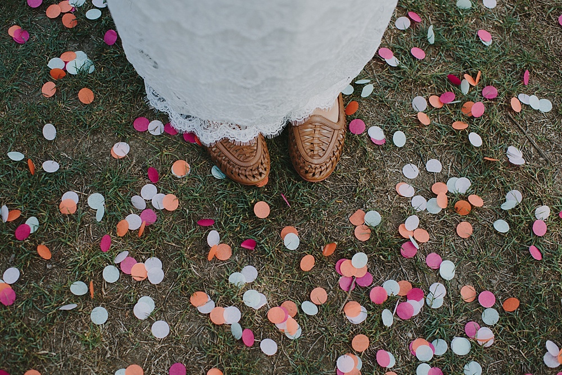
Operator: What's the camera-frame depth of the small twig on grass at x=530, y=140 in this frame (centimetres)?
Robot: Around 119.1 centimetres
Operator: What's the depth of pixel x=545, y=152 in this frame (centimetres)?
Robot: Around 118.4 centimetres
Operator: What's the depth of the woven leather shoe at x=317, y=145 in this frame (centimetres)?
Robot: Around 108.4 centimetres
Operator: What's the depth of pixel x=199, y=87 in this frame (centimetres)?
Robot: Around 85.5 centimetres
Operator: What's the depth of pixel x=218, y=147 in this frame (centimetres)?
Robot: Around 108.0 centimetres
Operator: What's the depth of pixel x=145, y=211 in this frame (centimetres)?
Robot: Around 108.1 centimetres
